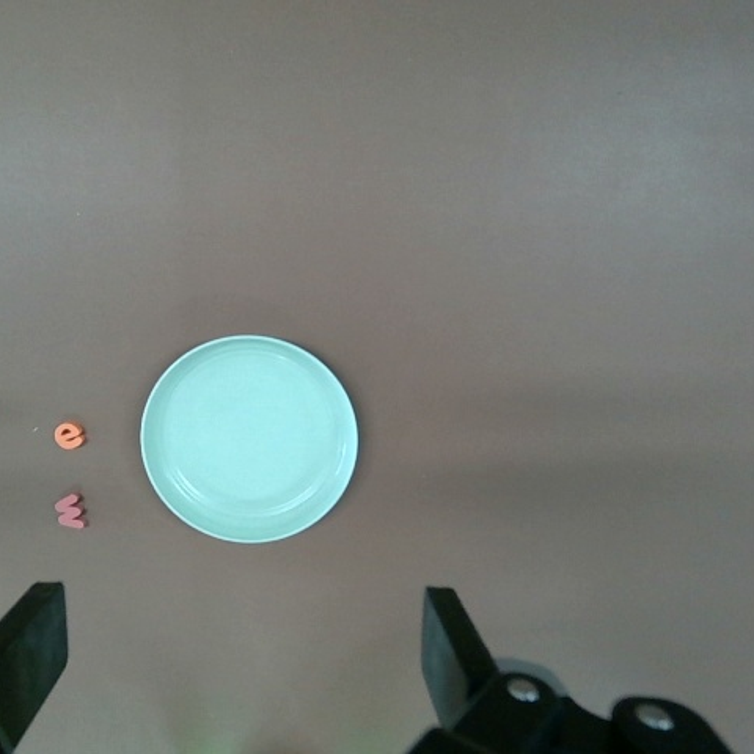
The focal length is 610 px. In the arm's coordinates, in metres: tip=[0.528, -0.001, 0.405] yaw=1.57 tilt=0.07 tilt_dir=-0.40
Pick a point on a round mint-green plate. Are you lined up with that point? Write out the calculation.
Round mint-green plate: at (248, 439)
Spot straight below the gripper: (285, 365)
Offset right in the image ~ -0.036 m
Offset up in the image ~ -0.071 m
Image right, in the arm's axes = (cos(yaw), sin(yaw)) = (cos(1.57), sin(1.57)) = (0.001, 1.000)
Image up, in the arm's axes = (-sin(yaw), cos(yaw)) = (-1.000, 0.001)
Move = offset right * image right + offset up * image up = -0.036 * (0.001, 1.000) + (-0.071) * (-1.000, 0.001) = (0.071, -0.036) m
Goal = tip + move = (0.528, -0.001) + (0.071, -0.036) = (0.599, -0.037) m
Length of the move = sqrt(0.071**2 + (-0.036)**2) = 0.080 m
Lined up (within 0.02 m)? 0.080 >= 0.02, so no
